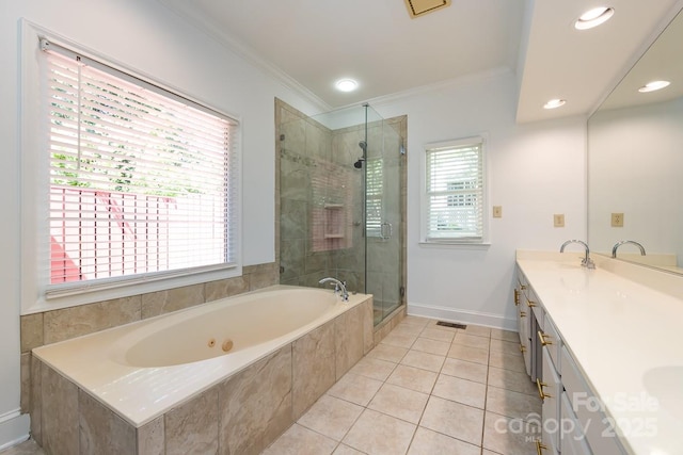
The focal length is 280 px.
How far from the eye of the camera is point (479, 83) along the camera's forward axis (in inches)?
113

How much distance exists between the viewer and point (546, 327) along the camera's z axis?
1.23 metres

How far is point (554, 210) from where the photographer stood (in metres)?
2.60

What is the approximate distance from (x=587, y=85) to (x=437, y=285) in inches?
83.0

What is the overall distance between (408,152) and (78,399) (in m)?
3.18

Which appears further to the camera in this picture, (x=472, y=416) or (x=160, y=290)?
(x=160, y=290)

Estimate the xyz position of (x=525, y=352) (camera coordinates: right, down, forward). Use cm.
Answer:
(128, 87, 195)

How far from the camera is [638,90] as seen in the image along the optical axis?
1.72 metres

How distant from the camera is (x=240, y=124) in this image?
2383mm

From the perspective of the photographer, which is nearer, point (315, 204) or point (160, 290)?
point (160, 290)

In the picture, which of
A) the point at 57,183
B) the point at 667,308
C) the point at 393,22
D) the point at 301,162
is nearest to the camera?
the point at 667,308

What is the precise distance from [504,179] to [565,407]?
232 centimetres

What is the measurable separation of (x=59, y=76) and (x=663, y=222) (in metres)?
3.28

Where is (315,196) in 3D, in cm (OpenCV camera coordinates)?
(-29, -34, 312)

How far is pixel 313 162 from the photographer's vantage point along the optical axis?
313 cm

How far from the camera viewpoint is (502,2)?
1887 millimetres

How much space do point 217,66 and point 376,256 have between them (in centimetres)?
222

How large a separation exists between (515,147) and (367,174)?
4.78 feet

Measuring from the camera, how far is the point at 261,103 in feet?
8.55

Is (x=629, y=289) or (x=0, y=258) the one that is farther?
(x=629, y=289)

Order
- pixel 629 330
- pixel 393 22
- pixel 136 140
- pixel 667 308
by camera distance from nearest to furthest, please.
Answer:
pixel 629 330 < pixel 667 308 < pixel 136 140 < pixel 393 22

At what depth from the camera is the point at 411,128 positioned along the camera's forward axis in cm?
321

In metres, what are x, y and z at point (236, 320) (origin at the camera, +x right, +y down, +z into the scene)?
(-0.80, 0.71, 2.15)
